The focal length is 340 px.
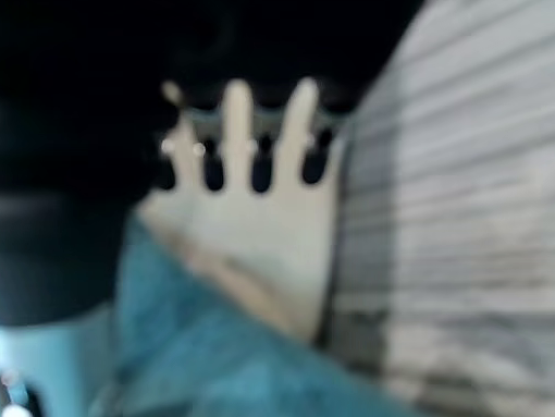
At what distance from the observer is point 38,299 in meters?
0.067

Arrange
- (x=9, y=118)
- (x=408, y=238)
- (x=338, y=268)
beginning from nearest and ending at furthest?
(x=9, y=118) → (x=408, y=238) → (x=338, y=268)

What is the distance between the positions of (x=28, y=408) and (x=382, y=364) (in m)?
0.351

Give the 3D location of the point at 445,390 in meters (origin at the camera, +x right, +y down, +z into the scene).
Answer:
(0.152, 0.165, 0.312)

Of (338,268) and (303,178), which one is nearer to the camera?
(303,178)

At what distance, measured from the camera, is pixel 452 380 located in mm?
312

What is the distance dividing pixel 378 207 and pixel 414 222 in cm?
5.9

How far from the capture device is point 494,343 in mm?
302

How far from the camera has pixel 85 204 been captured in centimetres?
6.3

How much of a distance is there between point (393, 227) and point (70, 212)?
41.4cm

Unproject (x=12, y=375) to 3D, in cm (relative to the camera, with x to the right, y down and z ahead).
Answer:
(-6.9, 4.3, 8.0)

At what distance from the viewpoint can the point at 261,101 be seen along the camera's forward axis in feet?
0.359

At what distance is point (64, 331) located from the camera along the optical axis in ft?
0.268

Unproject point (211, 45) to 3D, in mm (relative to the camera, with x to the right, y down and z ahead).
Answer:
(-12, -29, 63)

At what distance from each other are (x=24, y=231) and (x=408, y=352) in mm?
372

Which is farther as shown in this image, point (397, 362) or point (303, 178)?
point (397, 362)

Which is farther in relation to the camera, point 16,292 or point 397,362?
point 397,362

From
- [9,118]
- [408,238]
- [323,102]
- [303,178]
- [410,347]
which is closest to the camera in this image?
[9,118]

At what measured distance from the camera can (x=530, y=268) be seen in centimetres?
31.1

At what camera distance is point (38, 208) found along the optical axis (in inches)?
2.28

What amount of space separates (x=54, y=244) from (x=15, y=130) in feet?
0.074

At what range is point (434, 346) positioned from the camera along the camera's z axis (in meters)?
0.337

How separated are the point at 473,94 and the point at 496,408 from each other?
33.3cm
